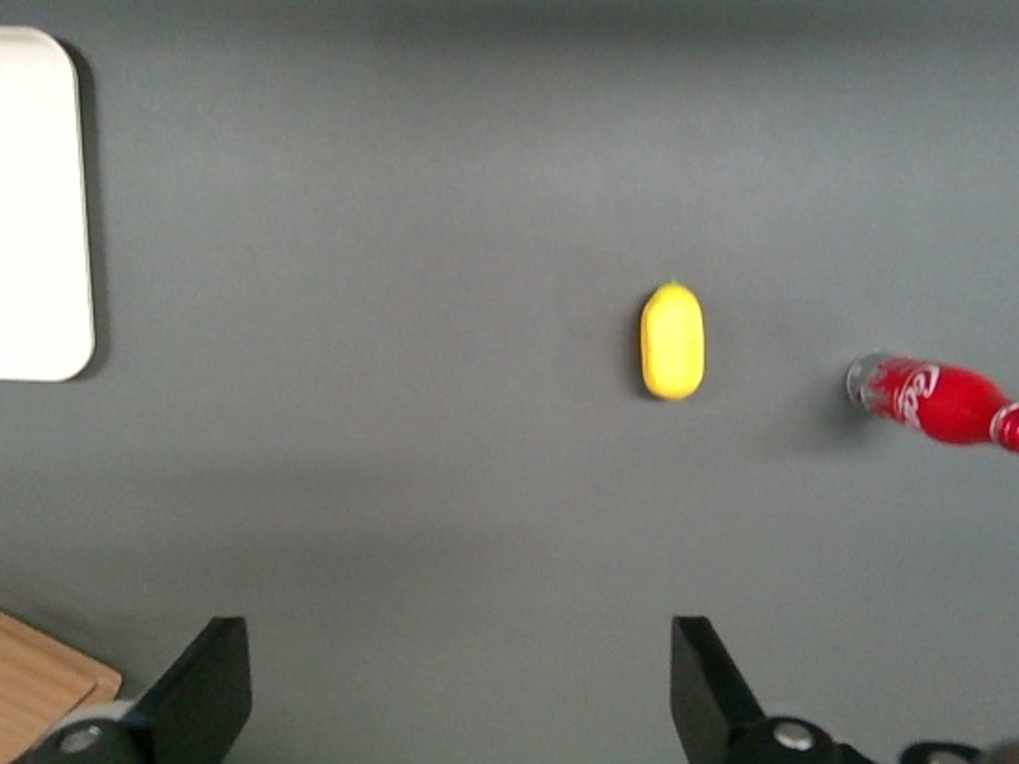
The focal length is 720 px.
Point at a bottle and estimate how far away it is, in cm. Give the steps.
Pixel: (958, 407)
Endpoints: (946, 443), (961, 368)
Span in the image = √((961 − 946)² + (443 − 368)²) = 76 px
True span ≈ 5.0 cm
Depth = focal length × true span / span in the image = 720 × 5.0 / 76 = 47.4 cm
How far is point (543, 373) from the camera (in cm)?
58.0
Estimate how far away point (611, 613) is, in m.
0.616
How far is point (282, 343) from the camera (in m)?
0.577
